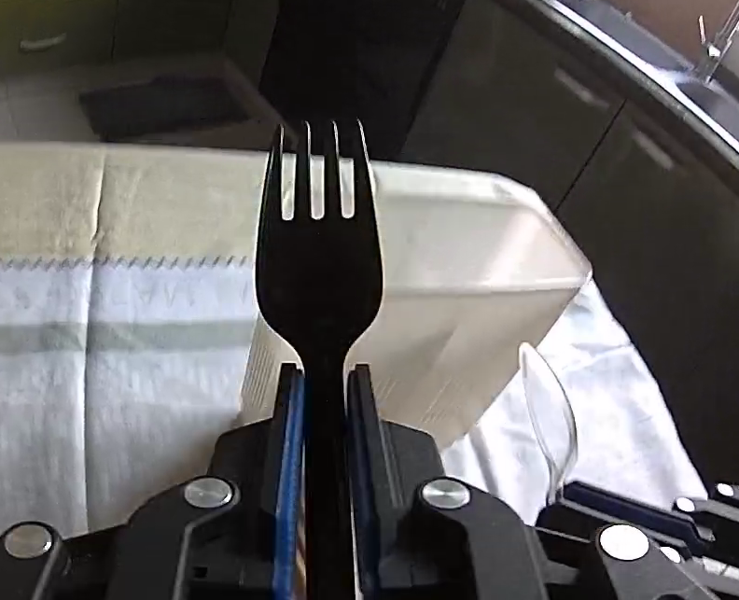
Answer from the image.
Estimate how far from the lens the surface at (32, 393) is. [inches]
11.4
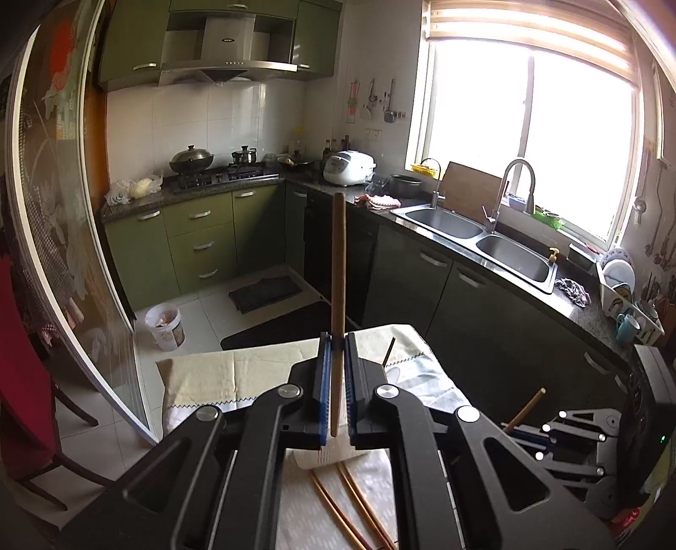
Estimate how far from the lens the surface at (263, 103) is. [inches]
70.6
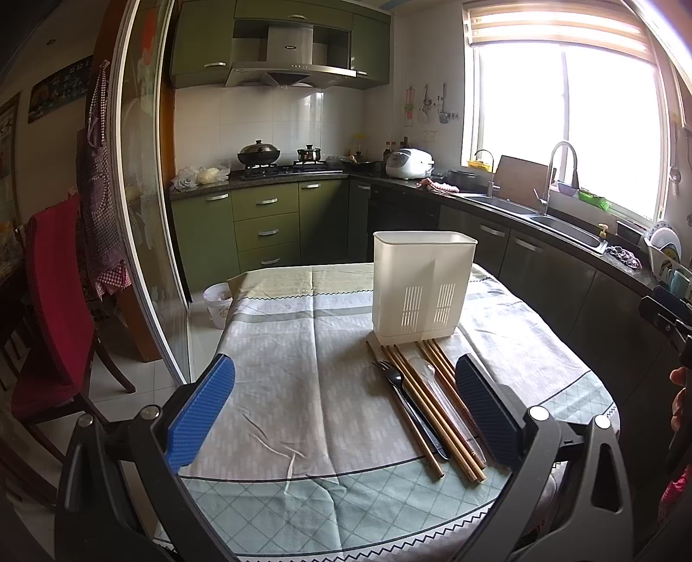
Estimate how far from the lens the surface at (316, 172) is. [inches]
70.9
